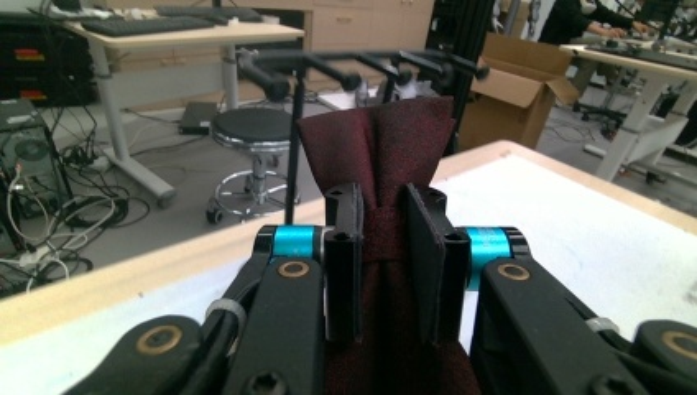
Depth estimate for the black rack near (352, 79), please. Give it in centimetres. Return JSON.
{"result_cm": 20.4}

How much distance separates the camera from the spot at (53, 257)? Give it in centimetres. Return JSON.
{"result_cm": 110.5}

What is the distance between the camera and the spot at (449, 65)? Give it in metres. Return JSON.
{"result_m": 0.250}

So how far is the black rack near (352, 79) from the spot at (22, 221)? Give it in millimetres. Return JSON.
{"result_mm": 1557}

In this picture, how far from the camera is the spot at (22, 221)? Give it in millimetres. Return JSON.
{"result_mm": 1244}

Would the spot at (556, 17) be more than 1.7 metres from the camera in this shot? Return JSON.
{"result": true}

